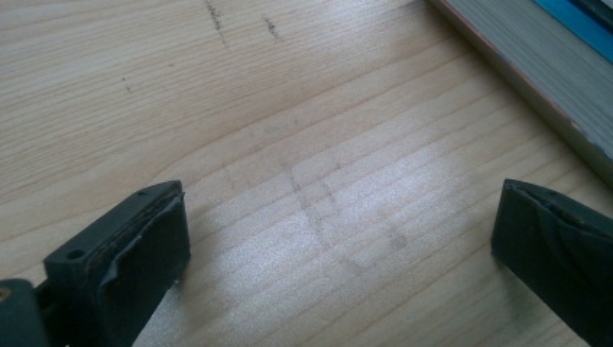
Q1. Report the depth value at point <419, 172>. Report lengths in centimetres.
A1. Looks like 10.7 centimetres.

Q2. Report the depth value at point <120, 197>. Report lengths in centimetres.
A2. Looks like 10.5 centimetres.

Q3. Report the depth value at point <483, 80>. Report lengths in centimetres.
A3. Looks like 12.3 centimetres.

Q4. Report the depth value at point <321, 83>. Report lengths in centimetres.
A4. Looks like 12.3 centimetres.

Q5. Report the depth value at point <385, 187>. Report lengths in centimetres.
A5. Looks like 10.5 centimetres.

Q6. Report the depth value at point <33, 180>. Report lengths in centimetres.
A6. Looks like 10.8 centimetres.

